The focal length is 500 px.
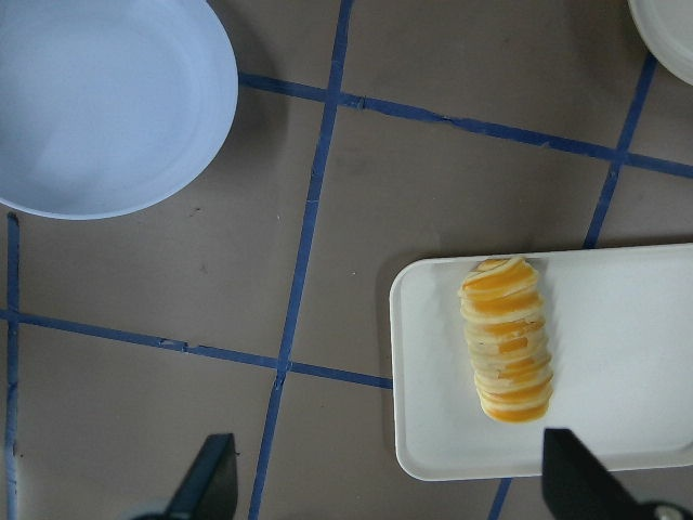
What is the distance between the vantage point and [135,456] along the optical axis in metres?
0.482

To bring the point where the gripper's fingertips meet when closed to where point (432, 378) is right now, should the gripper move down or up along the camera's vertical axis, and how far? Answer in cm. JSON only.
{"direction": "down", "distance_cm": 5.0}

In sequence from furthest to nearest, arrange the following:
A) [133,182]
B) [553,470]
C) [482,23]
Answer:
[133,182]
[482,23]
[553,470]

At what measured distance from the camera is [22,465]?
1.594 ft

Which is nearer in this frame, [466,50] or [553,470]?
[553,470]

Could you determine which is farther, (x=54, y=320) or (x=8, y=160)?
(x=54, y=320)

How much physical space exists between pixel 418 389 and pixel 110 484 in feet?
1.033

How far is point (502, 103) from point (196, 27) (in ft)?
0.791

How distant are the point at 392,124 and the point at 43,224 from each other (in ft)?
0.996

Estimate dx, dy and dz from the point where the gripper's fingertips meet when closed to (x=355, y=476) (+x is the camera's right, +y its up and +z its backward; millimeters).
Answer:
(-5, -151, -326)

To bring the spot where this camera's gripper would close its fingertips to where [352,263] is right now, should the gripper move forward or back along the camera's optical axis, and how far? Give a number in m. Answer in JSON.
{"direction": "forward", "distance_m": 0.270}

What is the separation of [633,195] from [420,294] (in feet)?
0.631

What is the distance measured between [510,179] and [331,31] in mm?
182

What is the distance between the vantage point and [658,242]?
424 mm

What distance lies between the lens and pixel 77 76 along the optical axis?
0.392m

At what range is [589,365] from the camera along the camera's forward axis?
0.452 m

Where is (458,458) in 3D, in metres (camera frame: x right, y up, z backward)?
(0.104, -0.189, -0.480)

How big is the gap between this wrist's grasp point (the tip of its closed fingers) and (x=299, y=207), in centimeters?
28.1

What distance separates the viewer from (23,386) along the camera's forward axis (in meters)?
0.463

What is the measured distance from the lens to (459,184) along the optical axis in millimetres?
411

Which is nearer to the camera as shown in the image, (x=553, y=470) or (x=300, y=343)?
(x=553, y=470)

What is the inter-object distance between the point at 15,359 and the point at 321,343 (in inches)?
10.96

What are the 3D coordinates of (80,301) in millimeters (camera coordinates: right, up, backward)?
(-235, -37, -440)

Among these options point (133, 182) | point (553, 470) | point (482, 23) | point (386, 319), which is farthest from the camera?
point (386, 319)

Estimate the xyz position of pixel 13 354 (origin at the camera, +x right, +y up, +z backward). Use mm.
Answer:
(-304, -86, -454)

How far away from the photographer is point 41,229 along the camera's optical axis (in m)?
0.425

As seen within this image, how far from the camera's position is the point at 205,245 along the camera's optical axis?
16.78 inches
